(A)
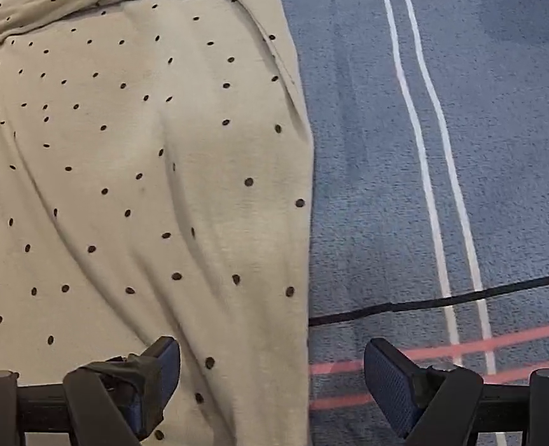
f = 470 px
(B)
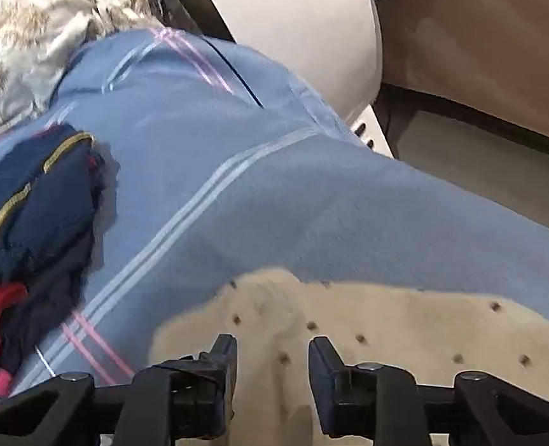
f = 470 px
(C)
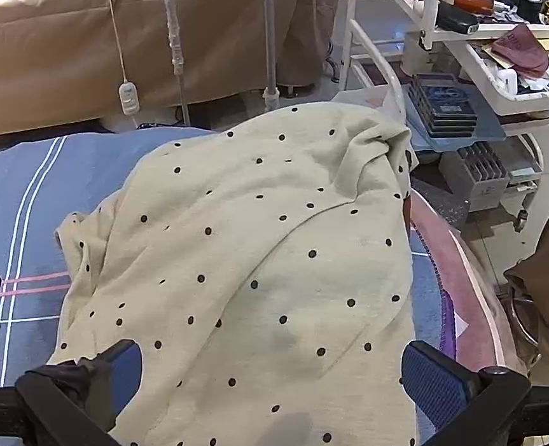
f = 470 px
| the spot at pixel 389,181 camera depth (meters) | 0.25 |
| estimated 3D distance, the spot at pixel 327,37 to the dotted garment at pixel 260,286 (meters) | 1.15 |
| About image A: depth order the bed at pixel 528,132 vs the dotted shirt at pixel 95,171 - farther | dotted shirt |
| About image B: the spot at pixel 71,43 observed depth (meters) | 0.51 |
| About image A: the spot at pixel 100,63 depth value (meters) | 0.29 |
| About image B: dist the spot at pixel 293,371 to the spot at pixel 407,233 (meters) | 0.11 |
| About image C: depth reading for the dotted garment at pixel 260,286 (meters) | 0.22 |
